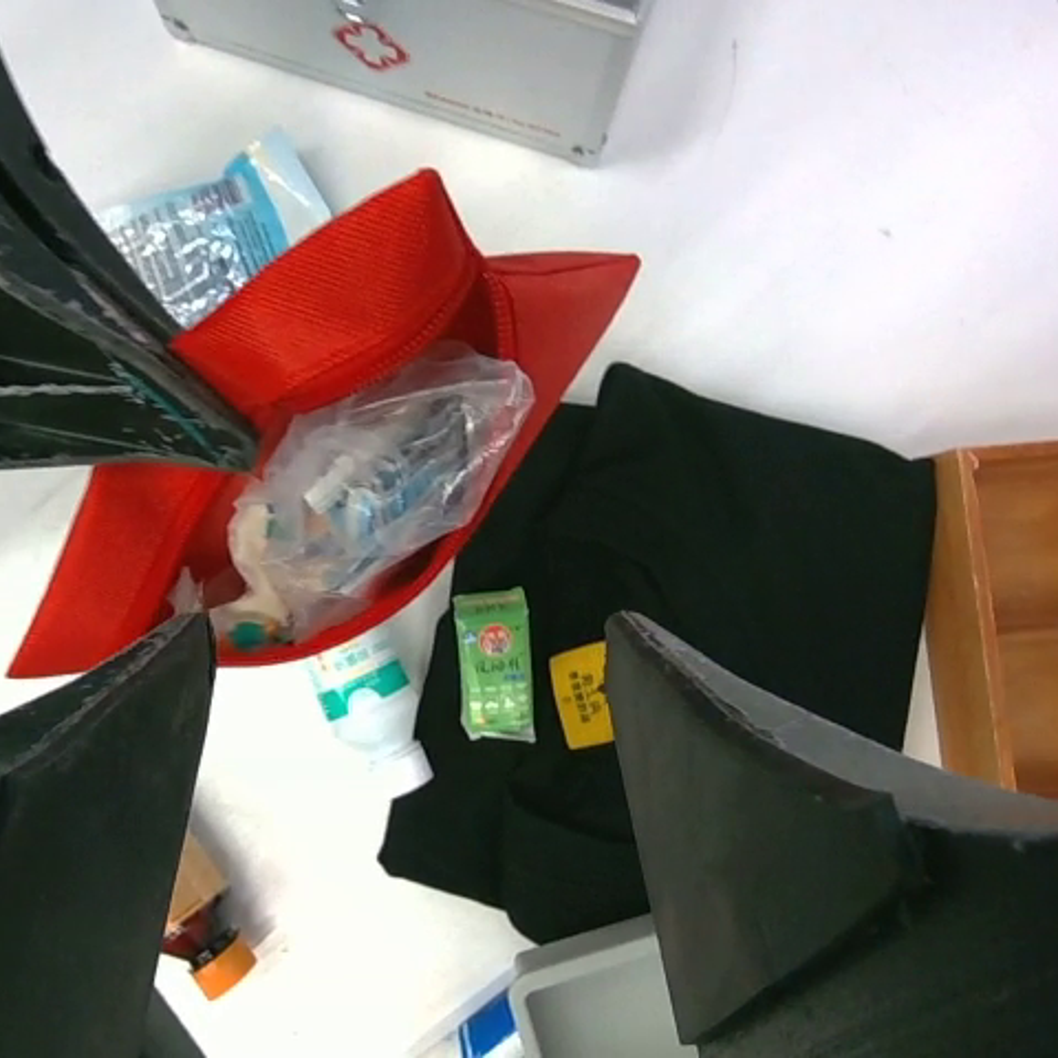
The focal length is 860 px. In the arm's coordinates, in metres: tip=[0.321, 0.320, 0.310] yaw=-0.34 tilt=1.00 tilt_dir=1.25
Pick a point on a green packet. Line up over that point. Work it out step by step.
Green packet: at (494, 629)
Going straight down, the gripper lands at: (432, 627)
Error right in the image ≈ 0.030 m
Error up in the image ≈ -0.001 m
Image right, in the arm's axes = (cos(yaw), sin(yaw)) = (cos(-0.34), sin(-0.34)) = (0.943, -0.333)
Image up, in the arm's axes = (-sin(yaw), cos(yaw)) = (0.333, 0.943)
Move = error right · image right + error up · image up = 0.030 · (0.943, -0.333) + (-0.001) · (0.333, 0.943) = (0.028, -0.011) m
Target = tip + move = (0.321, 0.320) + (0.028, -0.011) = (0.349, 0.309) m
Length of the move = √(0.028² + (-0.011)²) = 0.030 m
Lined up to begin with (within 0.02 m)? 0.030 ≥ 0.02, so no
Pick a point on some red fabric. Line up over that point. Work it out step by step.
Red fabric: at (391, 281)
Going straight down, the gripper lands at: (432, 627)
Error right in the image ≈ -0.004 m
Error up in the image ≈ 0.074 m
Image right, in the arm's axes = (cos(yaw), sin(yaw)) = (cos(-0.34), sin(-0.34)) = (0.943, -0.333)
Image up, in the arm's axes = (-sin(yaw), cos(yaw)) = (0.333, 0.943)
Move = error right · image right + error up · image up = -0.004 · (0.943, -0.333) + 0.074 · (0.333, 0.943) = (0.021, 0.071) m
Target = tip + move = (0.321, 0.320) + (0.021, 0.071) = (0.342, 0.391) m
Length of the move = √(0.021² + 0.071²) = 0.074 m
Lined up to begin with (within 0.02 m)? 0.074 ≥ 0.02, so no
